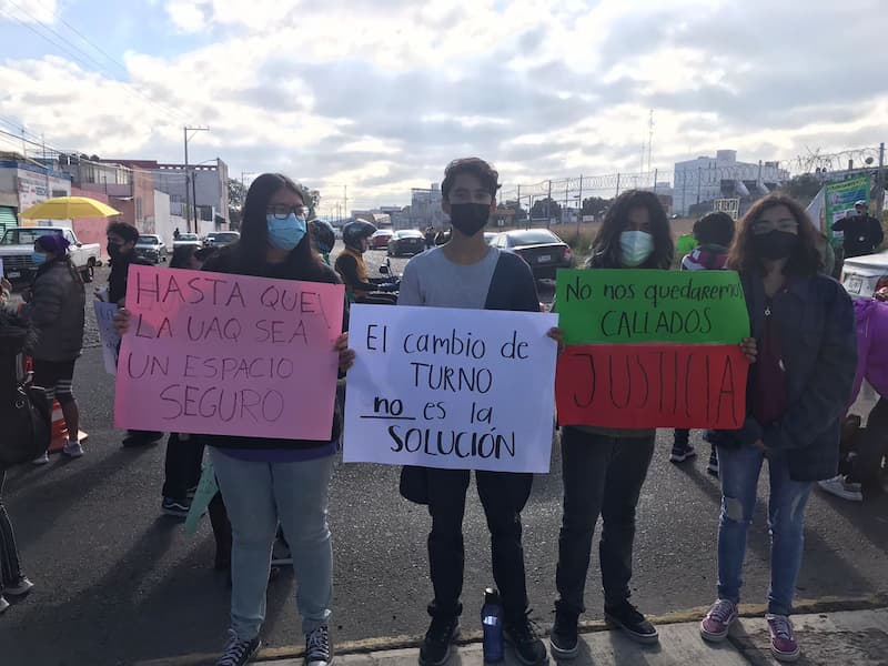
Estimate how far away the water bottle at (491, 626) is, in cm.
283.6
